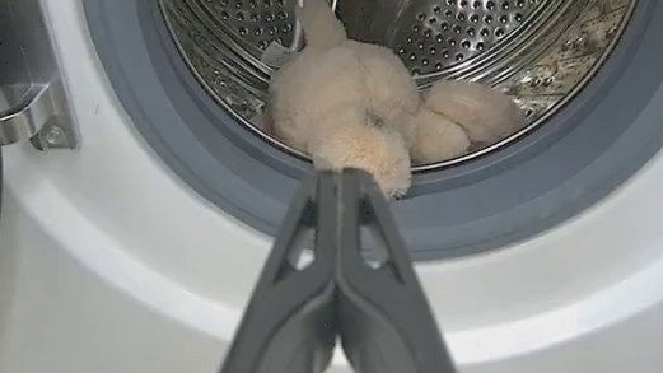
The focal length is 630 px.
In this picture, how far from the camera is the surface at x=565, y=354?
about 434 millimeters

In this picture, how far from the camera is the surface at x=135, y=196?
about 393 millimeters

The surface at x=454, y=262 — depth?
about 419 millimeters

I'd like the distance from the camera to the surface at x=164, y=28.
about 385 millimeters

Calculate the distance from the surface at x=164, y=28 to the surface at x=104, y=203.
about 115 millimeters

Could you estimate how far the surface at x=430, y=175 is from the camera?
about 469 millimeters

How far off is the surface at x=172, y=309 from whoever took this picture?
about 423 millimeters

